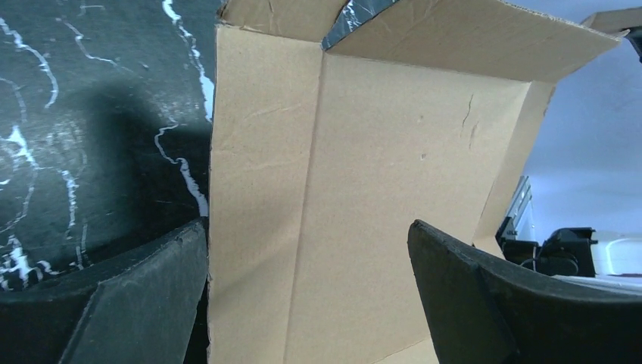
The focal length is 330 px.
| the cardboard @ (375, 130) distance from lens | 21.5 cm |
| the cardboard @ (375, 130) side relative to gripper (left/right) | Right |
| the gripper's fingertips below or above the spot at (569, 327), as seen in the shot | Above |
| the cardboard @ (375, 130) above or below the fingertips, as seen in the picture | Above |
